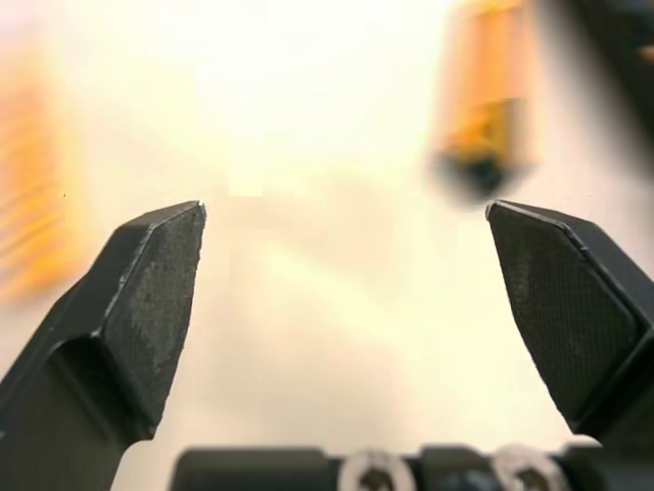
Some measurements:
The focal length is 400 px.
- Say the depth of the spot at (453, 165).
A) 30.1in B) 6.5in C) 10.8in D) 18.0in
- B)
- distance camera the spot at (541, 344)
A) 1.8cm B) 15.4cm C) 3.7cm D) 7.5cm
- D)
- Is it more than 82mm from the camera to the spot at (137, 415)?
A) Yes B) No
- B)
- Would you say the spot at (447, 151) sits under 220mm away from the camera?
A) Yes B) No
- A)
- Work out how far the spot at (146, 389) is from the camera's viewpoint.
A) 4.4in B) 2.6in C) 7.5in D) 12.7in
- B)
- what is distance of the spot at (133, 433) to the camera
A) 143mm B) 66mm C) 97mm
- B)
